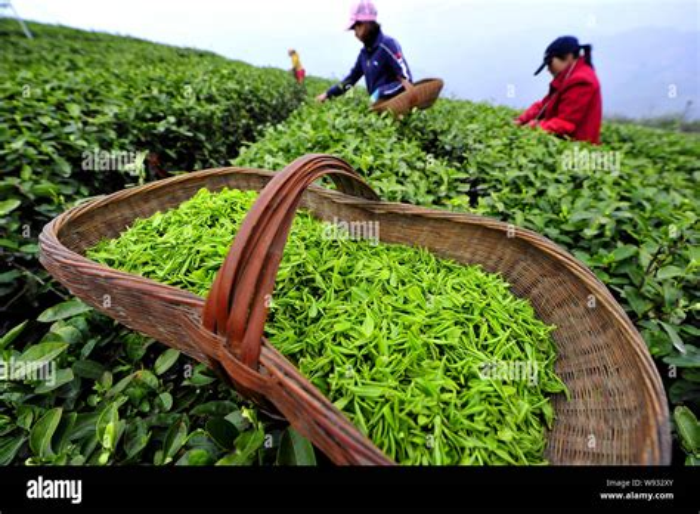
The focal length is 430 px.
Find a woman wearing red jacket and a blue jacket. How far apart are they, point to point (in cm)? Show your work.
Woman wearing red jacket: at (569, 93), depth ~ 290.5 cm
Blue jacket: at (377, 68), depth ~ 270.3 cm
Difference in the image plane ~ 131.8 cm
Depth difference = 290.5 - 270.3 = 20.2 cm
Total distance = sqrt(difference in the image plane**2 + depth difference**2) = sqrt(131.8**2 + 20.2**2) = 133.3 cm
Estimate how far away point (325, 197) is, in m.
1.145
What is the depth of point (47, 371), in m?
0.830
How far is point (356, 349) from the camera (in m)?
0.792
